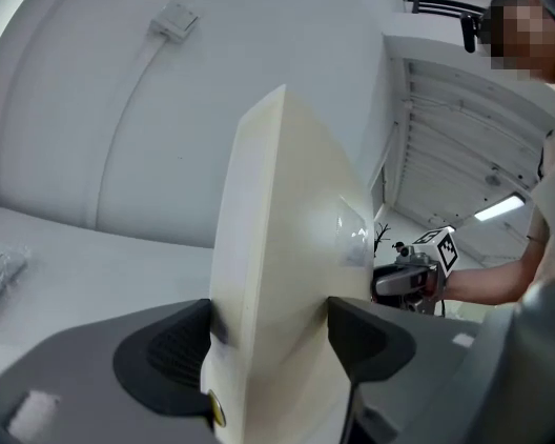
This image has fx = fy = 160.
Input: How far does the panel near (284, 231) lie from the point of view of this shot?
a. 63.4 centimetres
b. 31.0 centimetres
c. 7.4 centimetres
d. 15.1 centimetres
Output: c
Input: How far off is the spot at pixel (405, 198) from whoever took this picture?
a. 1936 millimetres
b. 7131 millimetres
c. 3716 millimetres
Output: c
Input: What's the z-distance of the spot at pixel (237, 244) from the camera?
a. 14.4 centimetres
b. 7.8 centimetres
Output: b
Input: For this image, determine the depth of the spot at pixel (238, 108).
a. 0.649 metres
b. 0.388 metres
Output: b
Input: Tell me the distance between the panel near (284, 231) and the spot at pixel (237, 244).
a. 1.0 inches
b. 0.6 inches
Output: a
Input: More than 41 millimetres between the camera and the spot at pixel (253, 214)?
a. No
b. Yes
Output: b
